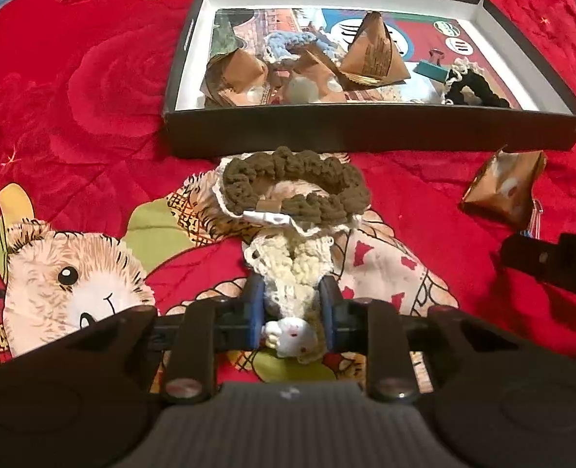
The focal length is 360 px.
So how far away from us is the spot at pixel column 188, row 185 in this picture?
Approximately 8.3 in
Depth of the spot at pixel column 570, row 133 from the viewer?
Approximately 8.6 in
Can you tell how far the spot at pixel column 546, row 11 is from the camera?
Approximately 15.2 in
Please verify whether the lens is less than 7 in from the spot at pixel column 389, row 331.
Yep
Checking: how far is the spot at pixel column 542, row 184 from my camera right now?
Approximately 8.8 in
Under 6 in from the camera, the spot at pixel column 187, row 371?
Yep
